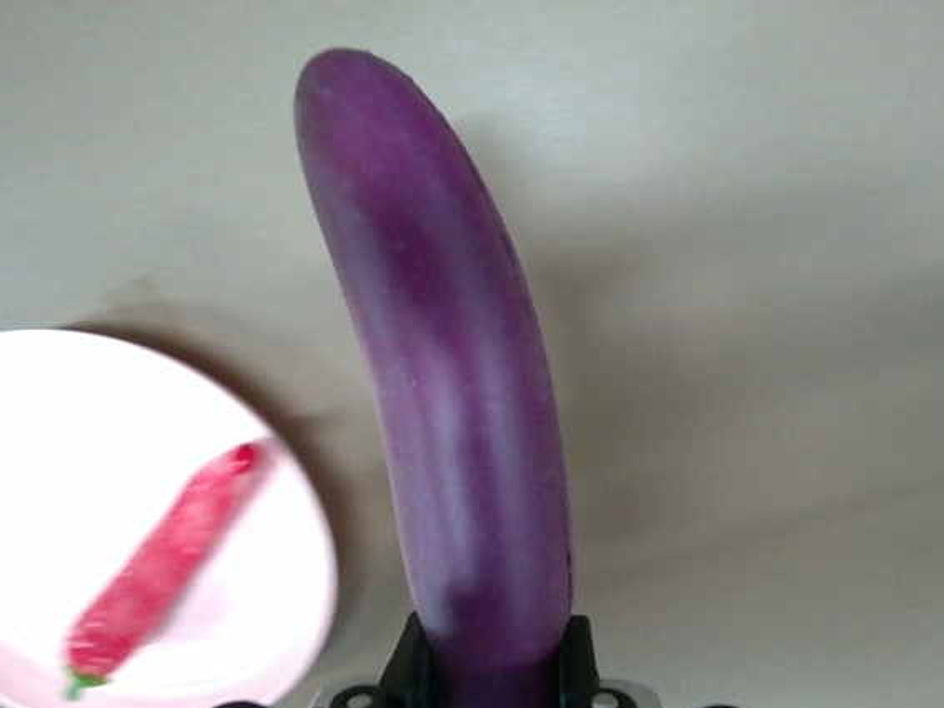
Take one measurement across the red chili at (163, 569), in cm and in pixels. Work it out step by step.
Real span ≈ 2.6 cm
Edge pixels: (137, 548), (185, 587)
Span in pixels = √((185 - 137)² + (587 - 548)²) = 62 px
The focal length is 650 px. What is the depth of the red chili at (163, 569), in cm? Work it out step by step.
Distance from the camera = focal length × real span / span in pixels = 650 × 2.6 / 62 = 27.3 cm
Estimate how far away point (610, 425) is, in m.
0.280
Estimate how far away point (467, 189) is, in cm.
12.9
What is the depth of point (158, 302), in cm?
26.4
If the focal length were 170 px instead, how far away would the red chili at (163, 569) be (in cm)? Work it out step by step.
Distance from the camera = focal length × real span / span in pixels = 170 × 2.6 / 62 = 7.1 cm
